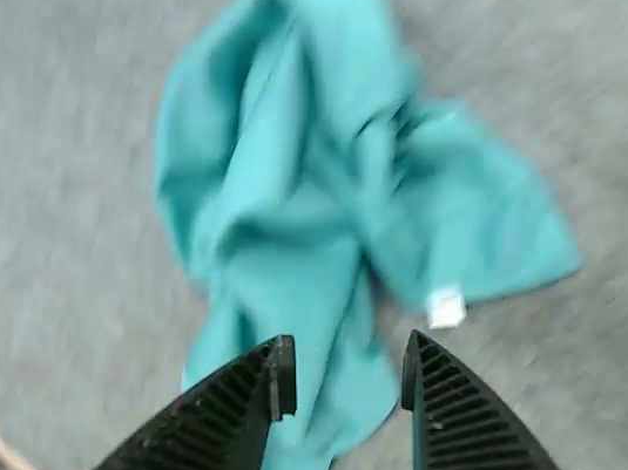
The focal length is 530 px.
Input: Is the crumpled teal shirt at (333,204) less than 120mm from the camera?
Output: No
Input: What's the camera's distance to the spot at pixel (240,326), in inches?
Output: About 10.3in.
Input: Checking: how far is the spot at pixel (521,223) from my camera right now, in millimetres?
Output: The depth is 241mm.
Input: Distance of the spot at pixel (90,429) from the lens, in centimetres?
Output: The camera is 31.0cm from the spot at pixel (90,429).
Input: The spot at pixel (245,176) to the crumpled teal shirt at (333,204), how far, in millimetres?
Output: That's roughly 43mm.
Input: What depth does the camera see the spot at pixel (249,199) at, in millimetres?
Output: The depth is 254mm.
